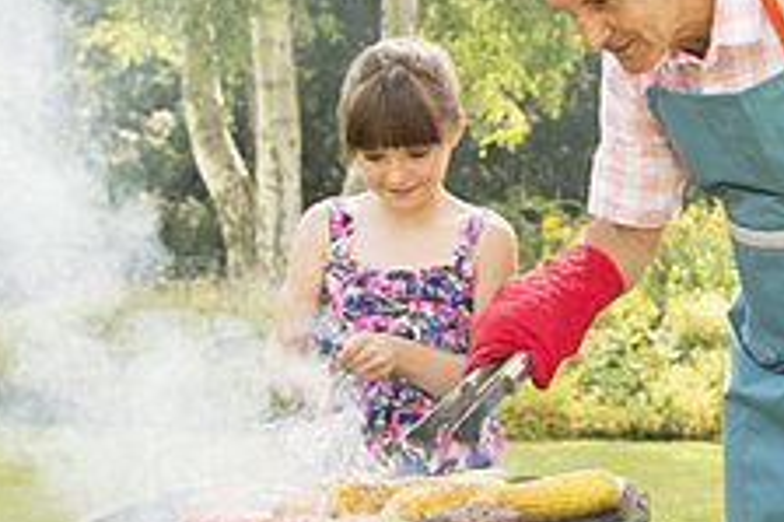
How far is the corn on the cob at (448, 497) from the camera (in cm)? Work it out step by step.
Opposite edges: (388, 503), (506, 489)
Real size ≈ 12.5 cm
Size in the image = √((506 − 388)² + (503 − 489)²) = 119 px
Focal length ≈ 1870 px
Distance from the camera = focal length × real size / size in the image = 1870 × 12.5 / 119 = 196.4 cm
